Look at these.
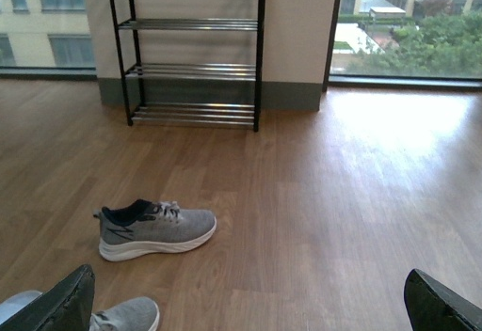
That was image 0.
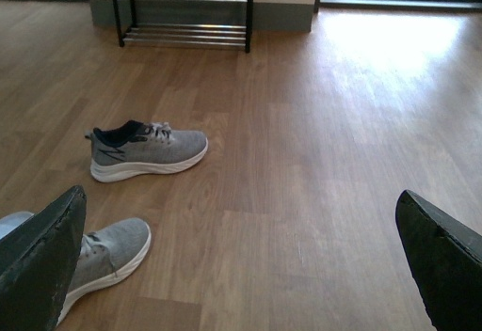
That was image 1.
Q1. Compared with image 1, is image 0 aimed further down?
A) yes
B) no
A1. B)

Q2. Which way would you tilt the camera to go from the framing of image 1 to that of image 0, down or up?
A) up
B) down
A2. A)

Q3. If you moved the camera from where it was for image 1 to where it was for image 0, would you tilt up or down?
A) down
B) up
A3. B)

